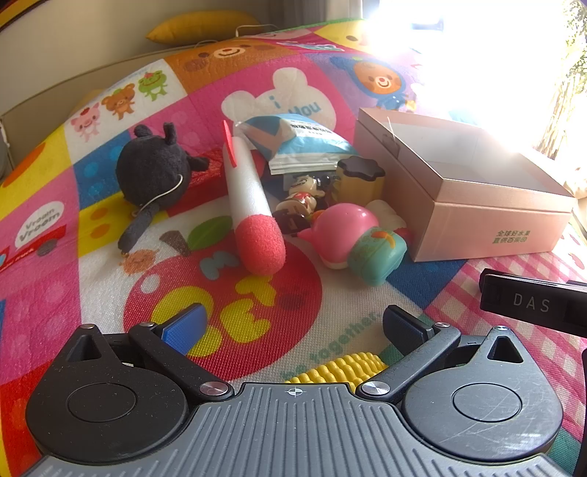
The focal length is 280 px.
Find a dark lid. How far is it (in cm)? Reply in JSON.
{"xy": [361, 166], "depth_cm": 21.5}
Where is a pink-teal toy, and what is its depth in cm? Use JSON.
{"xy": [363, 241], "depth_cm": 16.6}
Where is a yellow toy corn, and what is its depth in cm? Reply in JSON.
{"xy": [341, 367], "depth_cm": 9.9}
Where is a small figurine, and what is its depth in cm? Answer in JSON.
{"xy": [301, 194], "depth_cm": 21.2}
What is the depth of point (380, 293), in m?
0.170
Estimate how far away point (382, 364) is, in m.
0.105
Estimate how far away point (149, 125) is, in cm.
31.4
